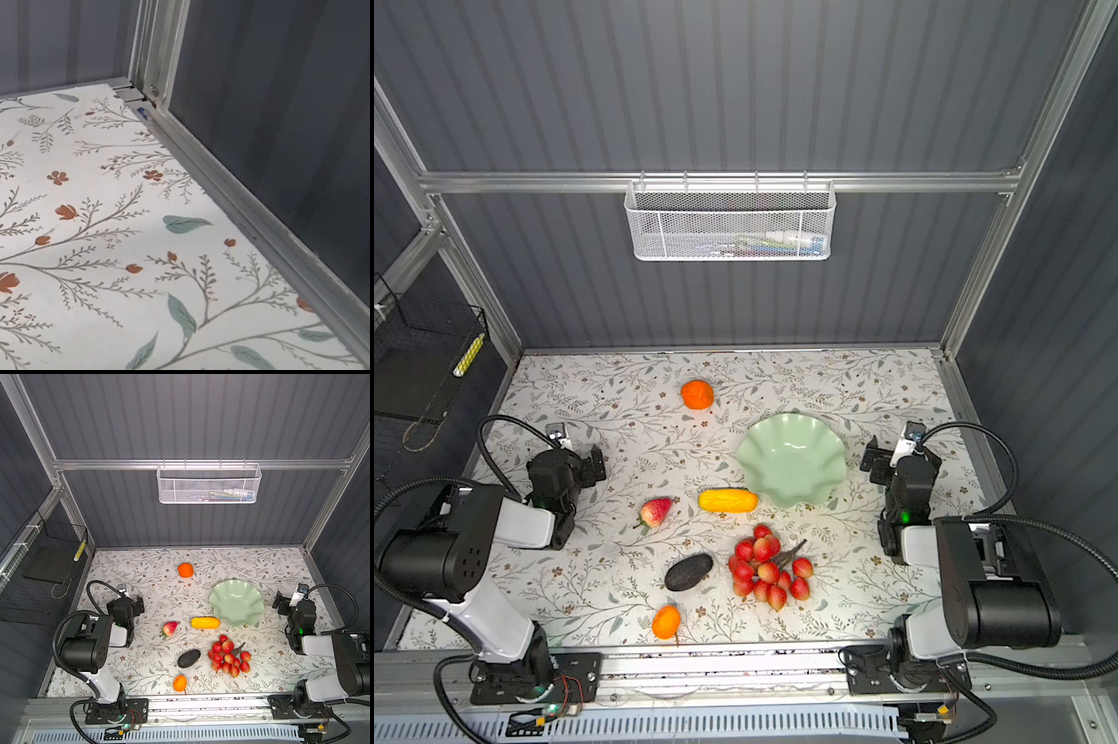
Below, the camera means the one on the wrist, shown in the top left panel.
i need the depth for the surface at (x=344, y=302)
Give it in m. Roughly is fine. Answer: 0.34 meters.
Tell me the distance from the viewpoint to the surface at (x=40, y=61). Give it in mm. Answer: The surface at (x=40, y=61) sits about 460 millimeters away.
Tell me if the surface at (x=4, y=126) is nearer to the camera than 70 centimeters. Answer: yes
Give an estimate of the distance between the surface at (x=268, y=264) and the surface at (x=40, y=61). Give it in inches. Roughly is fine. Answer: Roughly 12 inches in a straight line.
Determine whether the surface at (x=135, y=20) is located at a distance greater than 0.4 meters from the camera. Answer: yes
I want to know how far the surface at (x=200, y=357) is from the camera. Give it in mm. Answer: Close to 239 millimeters.
